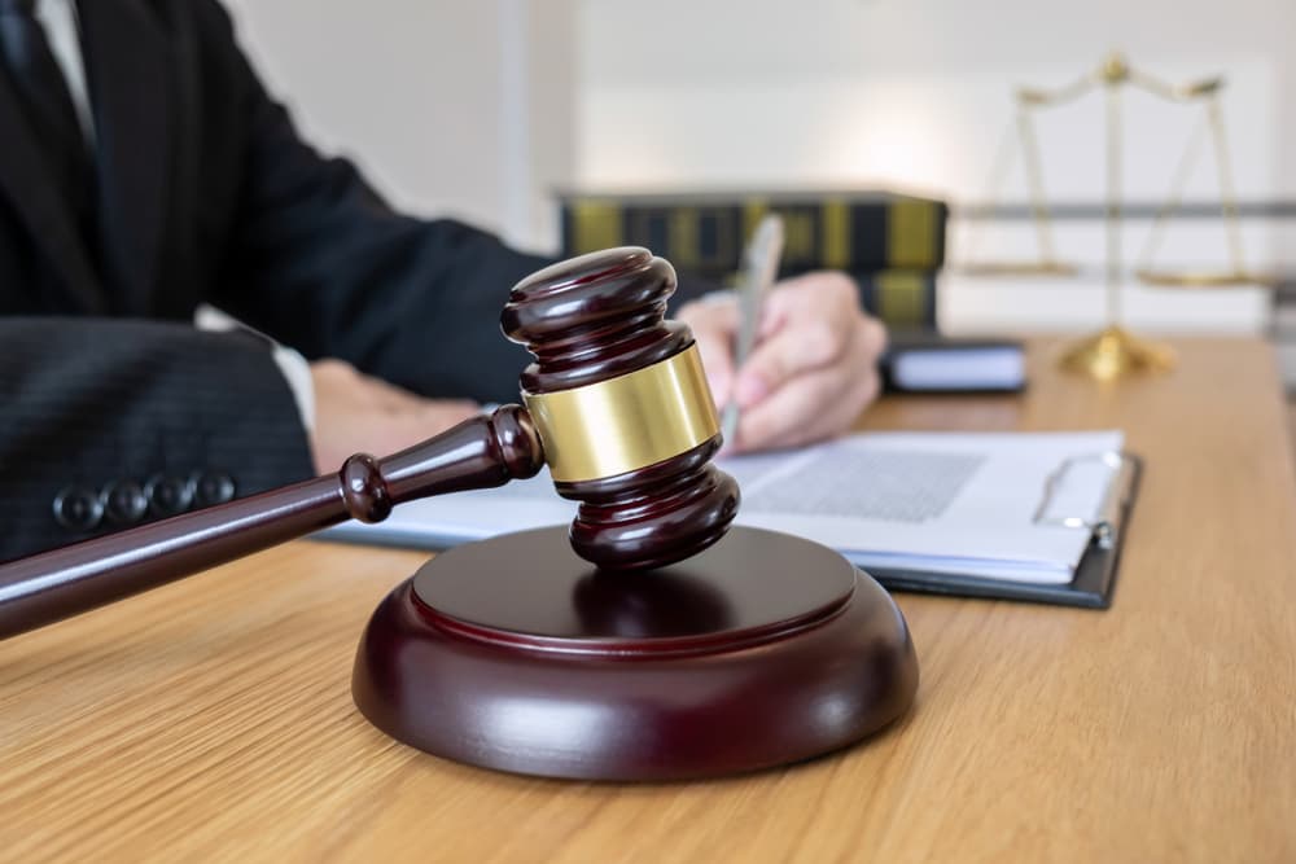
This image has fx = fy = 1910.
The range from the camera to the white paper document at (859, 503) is 0.767 m.
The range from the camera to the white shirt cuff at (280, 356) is 0.835 m.
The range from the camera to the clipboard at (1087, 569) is 0.685 m.
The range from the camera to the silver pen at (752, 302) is 0.916 m.
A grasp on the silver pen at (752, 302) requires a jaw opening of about 0.011 m.
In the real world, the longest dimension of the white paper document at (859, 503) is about 0.314 m.
